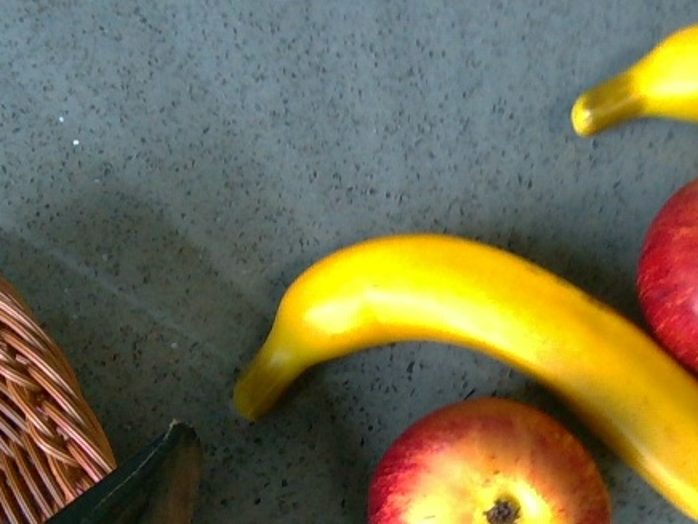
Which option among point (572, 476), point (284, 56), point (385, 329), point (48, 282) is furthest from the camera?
point (284, 56)

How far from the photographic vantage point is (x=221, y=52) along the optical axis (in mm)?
320

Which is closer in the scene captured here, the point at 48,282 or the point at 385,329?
the point at 385,329

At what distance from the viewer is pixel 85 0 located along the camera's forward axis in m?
0.35

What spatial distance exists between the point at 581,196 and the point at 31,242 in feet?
0.79

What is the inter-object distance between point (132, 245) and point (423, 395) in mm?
143

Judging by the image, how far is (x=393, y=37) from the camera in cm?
30.6

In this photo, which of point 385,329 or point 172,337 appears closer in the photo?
point 385,329

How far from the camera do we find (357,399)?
247 millimetres

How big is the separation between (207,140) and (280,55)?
0.179ft

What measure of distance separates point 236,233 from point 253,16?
11.5cm

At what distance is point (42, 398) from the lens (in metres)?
0.18

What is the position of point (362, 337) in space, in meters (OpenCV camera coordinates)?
(0.005, 0.027, 0.231)

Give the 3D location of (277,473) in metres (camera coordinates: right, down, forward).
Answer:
(-0.027, 0.081, 0.241)

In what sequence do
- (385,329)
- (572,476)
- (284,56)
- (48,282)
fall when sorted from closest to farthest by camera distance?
(572,476) → (385,329) → (48,282) → (284,56)

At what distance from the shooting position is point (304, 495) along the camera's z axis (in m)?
0.24

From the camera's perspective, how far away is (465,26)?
0.30 metres

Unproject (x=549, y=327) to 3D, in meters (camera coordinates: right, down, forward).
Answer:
(0.066, 0.022, 0.205)

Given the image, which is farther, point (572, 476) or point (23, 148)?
point (23, 148)

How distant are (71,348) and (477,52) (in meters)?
0.22

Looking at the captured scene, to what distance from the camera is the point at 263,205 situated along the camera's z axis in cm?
28.4

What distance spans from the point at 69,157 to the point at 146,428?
0.14 meters

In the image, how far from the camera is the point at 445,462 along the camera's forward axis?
0.565 ft
